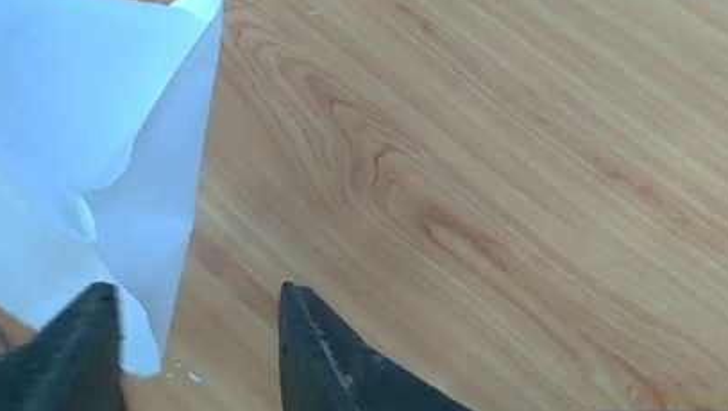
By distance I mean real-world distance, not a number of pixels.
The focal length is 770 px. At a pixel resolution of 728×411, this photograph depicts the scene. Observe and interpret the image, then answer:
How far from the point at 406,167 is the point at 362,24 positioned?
0.293ft

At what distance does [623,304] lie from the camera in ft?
1.36

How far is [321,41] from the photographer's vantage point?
44.8 cm

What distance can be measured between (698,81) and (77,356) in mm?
413

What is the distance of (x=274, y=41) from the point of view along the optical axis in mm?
448

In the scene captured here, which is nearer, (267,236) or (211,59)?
(211,59)

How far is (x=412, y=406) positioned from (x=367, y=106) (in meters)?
0.36

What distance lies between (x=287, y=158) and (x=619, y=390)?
8.02 inches

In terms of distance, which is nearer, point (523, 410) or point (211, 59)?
point (211, 59)

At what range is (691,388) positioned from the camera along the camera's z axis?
0.41m

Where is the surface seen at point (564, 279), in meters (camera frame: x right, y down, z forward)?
(0.098, 0.038, 0.417)

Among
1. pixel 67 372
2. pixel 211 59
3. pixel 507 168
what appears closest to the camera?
pixel 67 372

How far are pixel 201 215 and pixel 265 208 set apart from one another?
3.7cm

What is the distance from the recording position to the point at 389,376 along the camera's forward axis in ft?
0.32

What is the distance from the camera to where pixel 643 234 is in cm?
42.4

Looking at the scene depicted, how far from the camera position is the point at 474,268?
1.371 ft

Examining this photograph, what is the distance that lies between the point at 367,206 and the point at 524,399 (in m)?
0.12

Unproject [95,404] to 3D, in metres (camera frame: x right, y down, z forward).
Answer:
(-0.040, 0.030, 0.109)

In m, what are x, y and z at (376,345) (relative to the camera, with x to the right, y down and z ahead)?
(0.005, 0.073, 0.408)

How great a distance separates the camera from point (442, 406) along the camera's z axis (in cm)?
9.0

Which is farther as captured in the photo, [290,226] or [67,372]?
[290,226]

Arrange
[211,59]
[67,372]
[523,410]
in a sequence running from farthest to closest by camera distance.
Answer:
[523,410]
[211,59]
[67,372]

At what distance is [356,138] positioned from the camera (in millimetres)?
434
